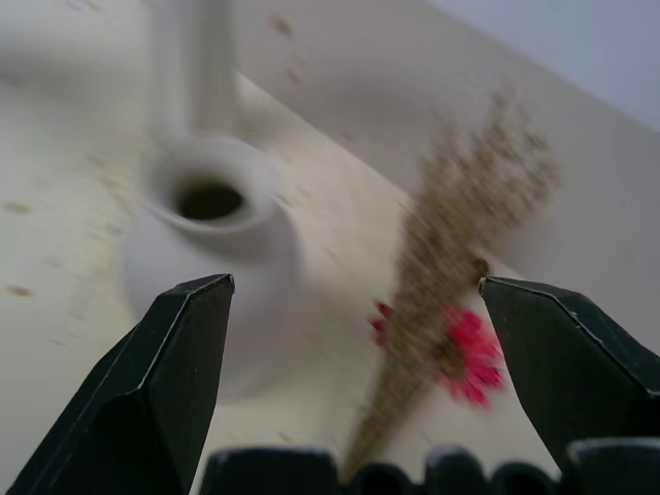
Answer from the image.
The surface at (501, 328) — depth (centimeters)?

9.5 cm

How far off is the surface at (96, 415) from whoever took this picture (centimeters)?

5.6 cm

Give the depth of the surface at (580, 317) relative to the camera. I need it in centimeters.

7.0 cm

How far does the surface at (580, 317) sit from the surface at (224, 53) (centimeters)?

28.2 cm

